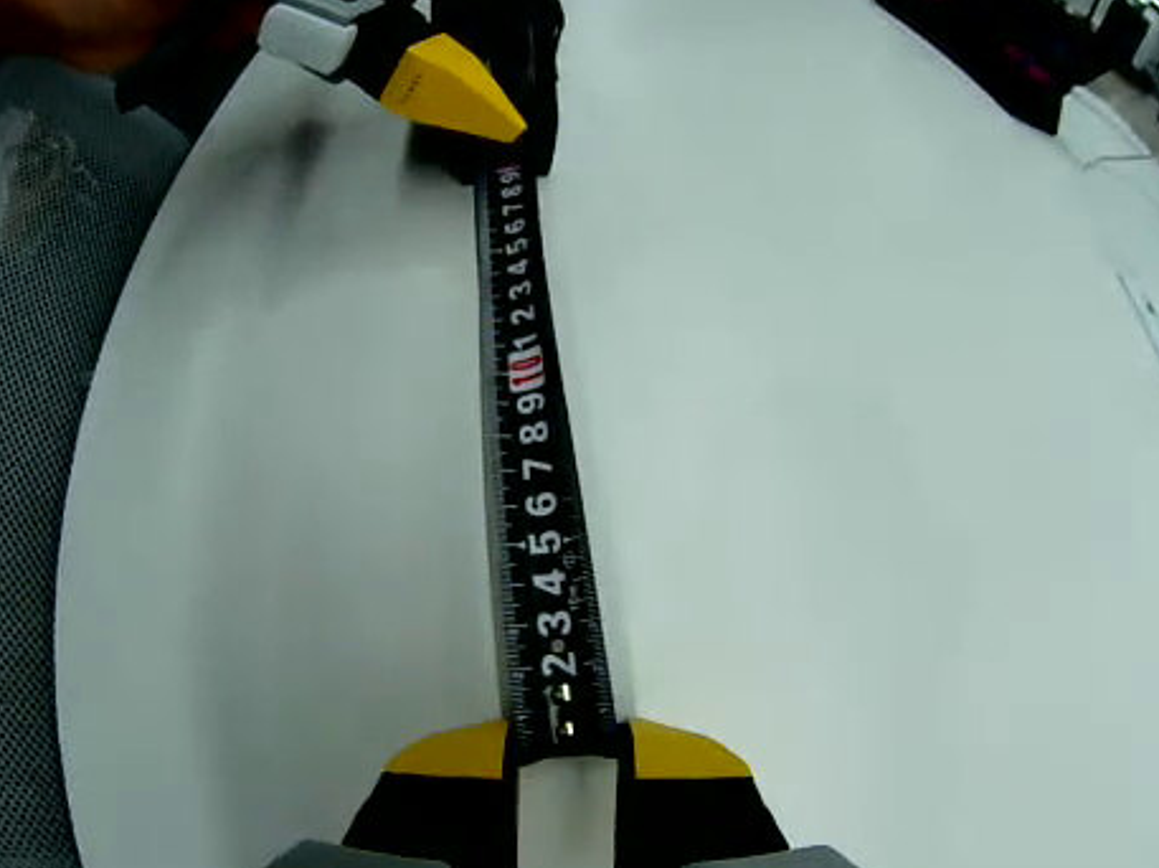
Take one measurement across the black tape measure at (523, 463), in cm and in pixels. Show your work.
Actual size ~ 2.2 cm
Opposite edges: (487, 469), (574, 457)
Size in pixels = sqrt((574 - 487)**2 + (469 - 457)**2) = 88 px
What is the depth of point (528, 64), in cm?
16.0
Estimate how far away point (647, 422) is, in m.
0.152
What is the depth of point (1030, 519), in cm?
13.9
